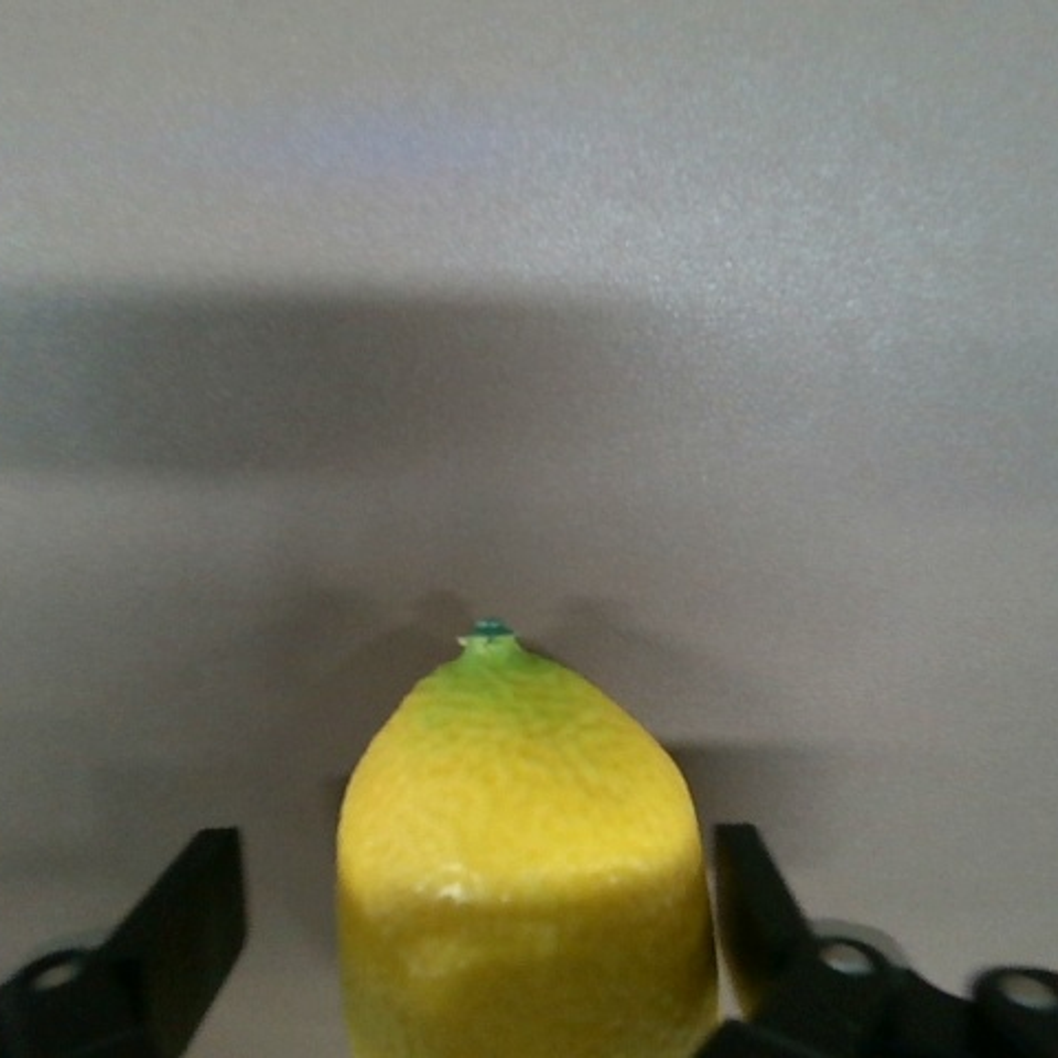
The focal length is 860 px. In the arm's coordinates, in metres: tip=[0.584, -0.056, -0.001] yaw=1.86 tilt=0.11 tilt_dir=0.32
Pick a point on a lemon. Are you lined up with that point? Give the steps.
Lemon: at (523, 880)
Spot straight below the gripper: (481, 831)
Error right in the image ≈ 0.009 m
Error up in the image ≈ 0.027 m, ignoring height (the point only appears below the landing spot because of the viewpoint)
Image right, in the arm's axes = (cos(yaw), sin(yaw)) = (cos(1.86), sin(1.86)) = (-0.285, 0.958)
Image up, in the arm's axes = (-sin(yaw), cos(yaw)) = (-0.958, -0.285)
Move = error right · image right + error up · image up = 0.009 · (-0.285, 0.958) + 0.027 · (-0.958, -0.285) = (-0.028, 0.001) m
Goal = tip + move = (0.584, -0.056) + (-0.028, 0.001) = (0.556, -0.055) m
Length of the move = √((-0.028)² + 0.001²) = 0.028 m
Lined up (within 0.02 m)? 0.028 ≥ 0.02, so no
